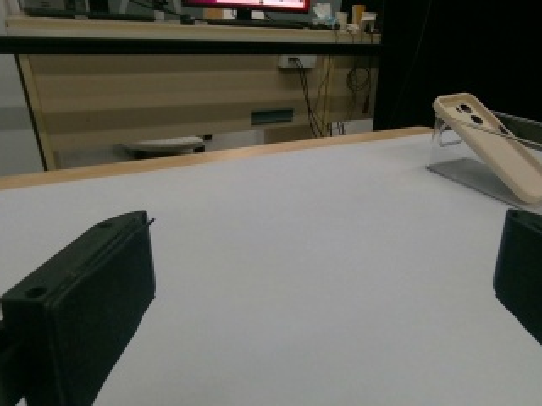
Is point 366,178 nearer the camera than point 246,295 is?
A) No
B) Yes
A)
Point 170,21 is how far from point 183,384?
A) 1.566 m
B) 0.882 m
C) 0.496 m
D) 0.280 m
A)
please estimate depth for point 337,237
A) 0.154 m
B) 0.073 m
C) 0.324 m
C)
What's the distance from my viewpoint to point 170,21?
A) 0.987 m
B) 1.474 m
B)
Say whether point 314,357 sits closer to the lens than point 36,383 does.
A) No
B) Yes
A)
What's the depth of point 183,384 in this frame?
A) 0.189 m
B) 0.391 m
A)
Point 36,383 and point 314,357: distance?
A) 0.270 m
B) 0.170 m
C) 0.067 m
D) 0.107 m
B)
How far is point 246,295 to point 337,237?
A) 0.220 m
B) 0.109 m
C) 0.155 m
B)
